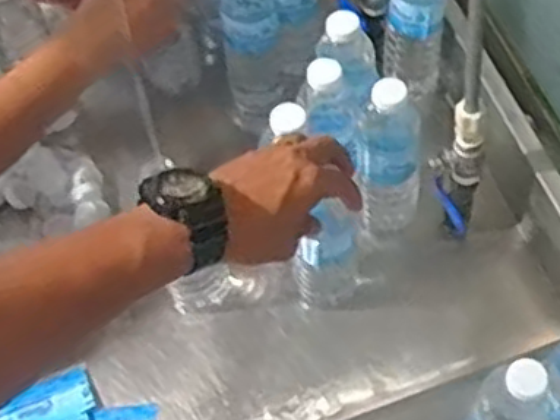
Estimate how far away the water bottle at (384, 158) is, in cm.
85.6
